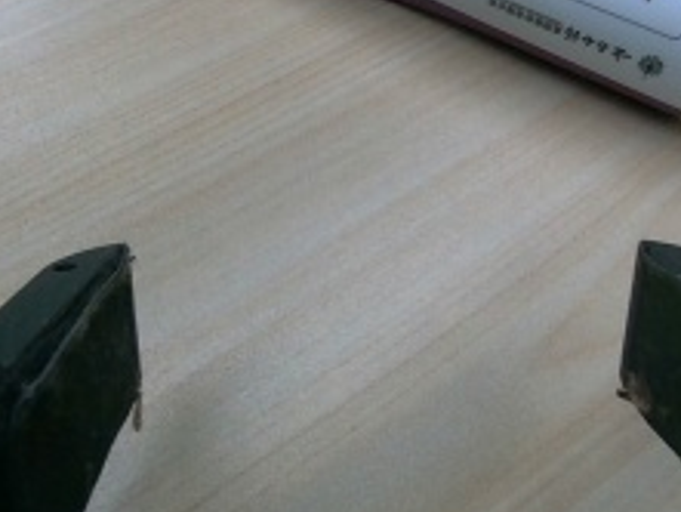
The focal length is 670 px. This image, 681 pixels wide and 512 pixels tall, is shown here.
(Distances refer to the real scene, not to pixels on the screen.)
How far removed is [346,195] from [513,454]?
60mm

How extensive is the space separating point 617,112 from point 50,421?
0.455ft

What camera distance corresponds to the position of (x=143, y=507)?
11.1cm

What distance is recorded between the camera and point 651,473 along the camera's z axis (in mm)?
118

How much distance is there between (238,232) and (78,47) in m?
0.06

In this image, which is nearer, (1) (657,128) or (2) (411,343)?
(2) (411,343)

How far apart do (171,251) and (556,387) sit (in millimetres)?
78

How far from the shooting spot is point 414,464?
0.382 ft

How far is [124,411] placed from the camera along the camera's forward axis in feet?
0.30

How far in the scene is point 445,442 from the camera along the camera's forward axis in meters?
0.12

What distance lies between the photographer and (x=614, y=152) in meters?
0.15

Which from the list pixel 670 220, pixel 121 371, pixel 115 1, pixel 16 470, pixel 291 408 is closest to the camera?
pixel 16 470

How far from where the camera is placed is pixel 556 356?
0.13m

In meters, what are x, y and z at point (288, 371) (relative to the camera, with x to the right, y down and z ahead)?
(-0.010, 0.021, 0.123)

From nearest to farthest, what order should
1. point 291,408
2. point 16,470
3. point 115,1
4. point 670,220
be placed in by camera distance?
1. point 16,470
2. point 291,408
3. point 670,220
4. point 115,1

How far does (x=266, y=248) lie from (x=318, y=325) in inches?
0.77

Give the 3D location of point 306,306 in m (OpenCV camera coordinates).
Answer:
(-0.007, 0.010, 0.129)

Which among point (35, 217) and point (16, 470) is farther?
point (35, 217)

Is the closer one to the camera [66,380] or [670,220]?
[66,380]

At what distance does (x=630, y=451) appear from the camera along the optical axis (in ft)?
0.39

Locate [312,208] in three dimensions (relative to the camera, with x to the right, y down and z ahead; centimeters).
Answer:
(-0.6, -1.0, 13.9)

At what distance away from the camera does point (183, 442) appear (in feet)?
0.38

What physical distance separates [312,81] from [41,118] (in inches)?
2.41
